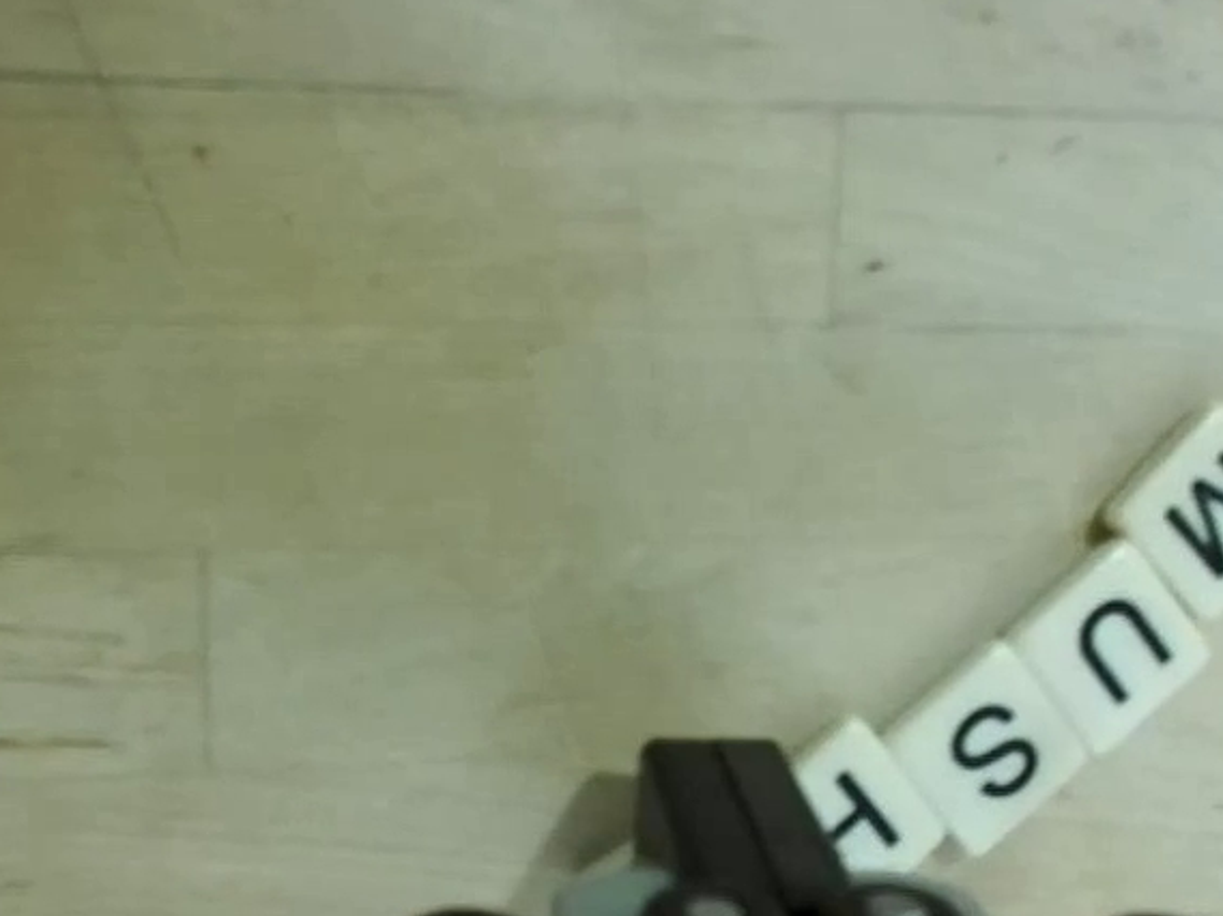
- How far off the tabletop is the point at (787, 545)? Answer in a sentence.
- The point at (787, 545) is 0.0cm above the tabletop.
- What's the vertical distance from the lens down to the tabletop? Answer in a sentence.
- The camera is 16.5cm above the tabletop.
